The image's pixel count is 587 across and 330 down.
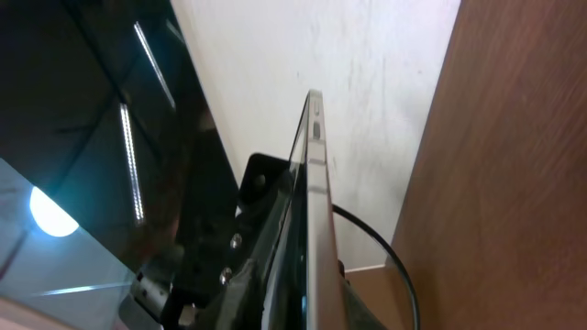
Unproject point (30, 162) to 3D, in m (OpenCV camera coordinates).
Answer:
(-0.539, -0.003, 0.610)

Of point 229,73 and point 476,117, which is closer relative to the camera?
point 476,117

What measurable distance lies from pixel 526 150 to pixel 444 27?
0.214 m

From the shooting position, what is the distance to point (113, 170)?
0.645 m

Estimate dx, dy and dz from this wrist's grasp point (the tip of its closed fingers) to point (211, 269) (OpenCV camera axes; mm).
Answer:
(-43, 23, 68)

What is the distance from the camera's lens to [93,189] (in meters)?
0.683

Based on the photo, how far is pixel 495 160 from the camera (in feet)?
1.233

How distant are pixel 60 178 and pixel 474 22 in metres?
0.821

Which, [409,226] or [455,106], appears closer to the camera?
[455,106]

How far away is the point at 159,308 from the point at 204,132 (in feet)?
1.307

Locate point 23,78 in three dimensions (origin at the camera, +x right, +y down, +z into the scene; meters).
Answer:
(-0.429, -0.138, 0.473)

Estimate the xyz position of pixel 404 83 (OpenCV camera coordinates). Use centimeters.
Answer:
(18.8, -13.4, 49.3)

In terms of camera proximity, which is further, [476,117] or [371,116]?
[371,116]

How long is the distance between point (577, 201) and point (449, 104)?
23.3 cm

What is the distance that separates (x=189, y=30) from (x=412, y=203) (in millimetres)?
565

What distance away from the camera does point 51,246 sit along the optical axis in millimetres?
813

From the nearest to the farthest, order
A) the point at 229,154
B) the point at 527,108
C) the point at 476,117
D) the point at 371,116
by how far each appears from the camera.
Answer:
1. the point at 527,108
2. the point at 476,117
3. the point at 371,116
4. the point at 229,154

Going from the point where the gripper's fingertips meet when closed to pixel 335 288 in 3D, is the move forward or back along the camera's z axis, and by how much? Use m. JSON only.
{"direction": "back", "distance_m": 0.026}

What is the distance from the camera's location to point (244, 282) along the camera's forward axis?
0.074m

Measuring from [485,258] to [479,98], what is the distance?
227 millimetres

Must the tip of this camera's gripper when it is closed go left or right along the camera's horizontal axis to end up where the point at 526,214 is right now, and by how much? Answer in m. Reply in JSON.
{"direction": "right", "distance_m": 0.267}

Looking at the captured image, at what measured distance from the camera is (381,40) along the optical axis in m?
0.437

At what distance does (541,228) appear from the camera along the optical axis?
0.316m

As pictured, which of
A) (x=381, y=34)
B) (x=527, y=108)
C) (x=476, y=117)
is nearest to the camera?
(x=527, y=108)

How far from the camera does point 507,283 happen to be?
0.381m

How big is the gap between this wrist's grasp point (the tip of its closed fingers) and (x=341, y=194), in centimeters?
61.8

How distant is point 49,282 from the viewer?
38.26 inches
